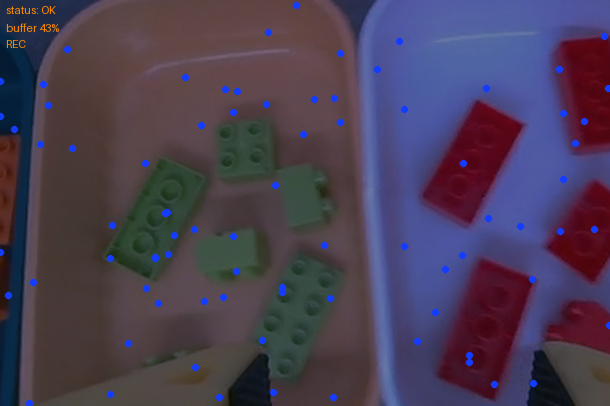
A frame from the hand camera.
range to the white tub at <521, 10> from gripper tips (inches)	11.9
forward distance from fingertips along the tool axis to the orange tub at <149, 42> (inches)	11.1
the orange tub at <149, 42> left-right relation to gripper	left
